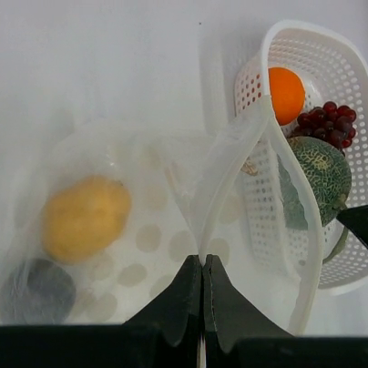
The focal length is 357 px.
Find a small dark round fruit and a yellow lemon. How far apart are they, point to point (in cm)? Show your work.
Small dark round fruit: at (37, 290), depth ~ 33.8 cm
Yellow lemon: at (85, 217), depth ~ 33.8 cm
Offset in the image plane ~ 8.5 cm
Depth offset = 33.8 - 33.8 = 0.0 cm
Distance = sqrt(offset in the image plane**2 + depth offset**2) = sqrt(8.5**2 + 0.0**2) = 8.5 cm
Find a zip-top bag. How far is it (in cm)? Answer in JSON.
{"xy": [165, 196], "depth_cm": 42.3}
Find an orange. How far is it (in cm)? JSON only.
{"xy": [286, 93], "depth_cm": 46.3}
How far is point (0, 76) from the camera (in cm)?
33.5
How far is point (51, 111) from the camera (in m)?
0.36
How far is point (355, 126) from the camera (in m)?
0.56
